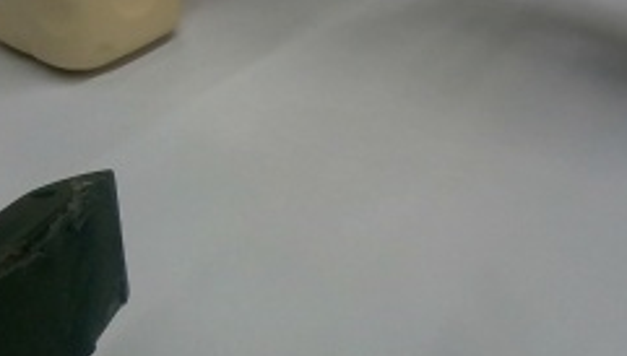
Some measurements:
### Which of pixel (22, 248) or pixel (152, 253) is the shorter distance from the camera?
pixel (22, 248)

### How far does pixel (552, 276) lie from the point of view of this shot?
0.210 m

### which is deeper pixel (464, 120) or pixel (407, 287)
pixel (464, 120)

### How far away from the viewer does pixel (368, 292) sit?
0.199 m

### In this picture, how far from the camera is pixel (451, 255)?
0.215 m

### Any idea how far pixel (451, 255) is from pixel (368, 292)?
0.039 m

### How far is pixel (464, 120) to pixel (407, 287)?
0.114 m

